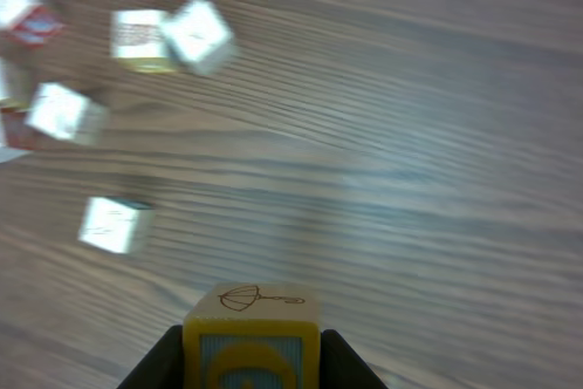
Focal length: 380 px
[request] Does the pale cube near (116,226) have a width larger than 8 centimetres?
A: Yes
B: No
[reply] B
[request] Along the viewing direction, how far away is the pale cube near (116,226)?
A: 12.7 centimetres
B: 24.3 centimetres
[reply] B
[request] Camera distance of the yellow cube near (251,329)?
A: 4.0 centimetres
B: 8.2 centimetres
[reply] B
